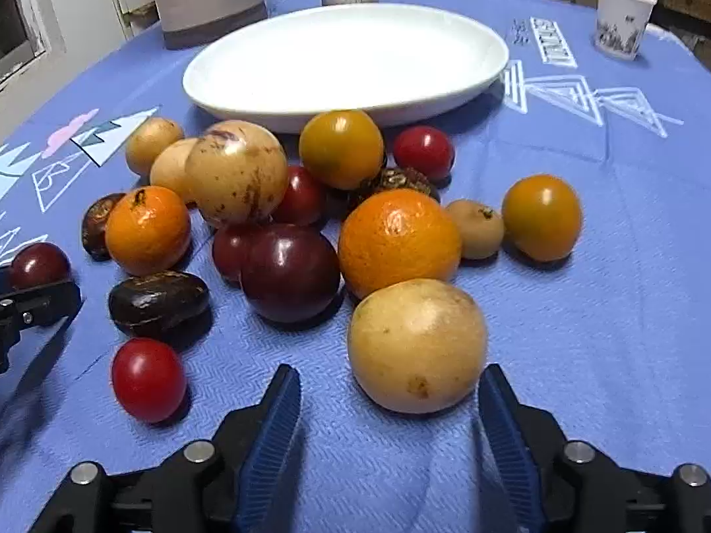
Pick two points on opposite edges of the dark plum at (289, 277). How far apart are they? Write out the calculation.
Physical span ≈ 3.9 cm
Endpoints: (241, 277), (341, 277)
Apparent span = 341 - 241 = 100 px
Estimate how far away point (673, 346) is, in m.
0.144
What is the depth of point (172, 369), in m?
0.129
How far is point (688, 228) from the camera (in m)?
0.189
